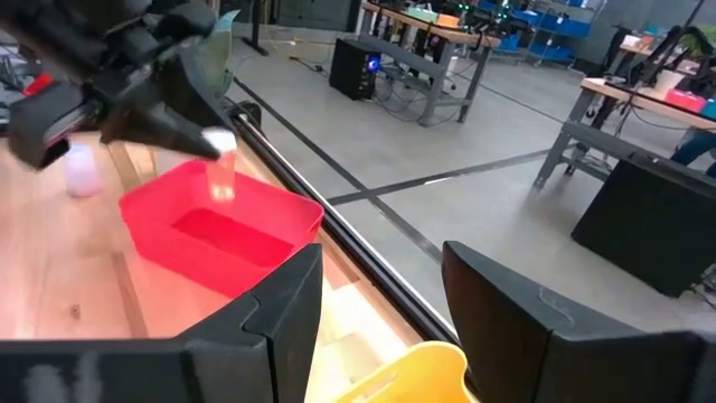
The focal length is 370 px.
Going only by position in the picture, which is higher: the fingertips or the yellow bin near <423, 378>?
In the picture, the fingertips appear higher than the yellow bin near <423, 378>.
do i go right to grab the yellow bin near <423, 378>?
yep
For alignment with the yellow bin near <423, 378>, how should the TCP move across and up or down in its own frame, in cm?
You'd move 4.3 centimeters right and 17.9 centimeters down.
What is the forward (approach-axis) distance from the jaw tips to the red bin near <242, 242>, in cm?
Roughly 30.0 centimeters.
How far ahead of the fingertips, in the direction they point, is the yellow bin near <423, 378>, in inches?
It's 4.9 inches.
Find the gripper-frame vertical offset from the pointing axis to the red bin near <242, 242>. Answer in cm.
The gripper should go 14.7 centimeters down.
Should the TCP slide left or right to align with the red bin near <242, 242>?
Left!
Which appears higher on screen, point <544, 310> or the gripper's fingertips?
The gripper's fingertips are higher in the photo.
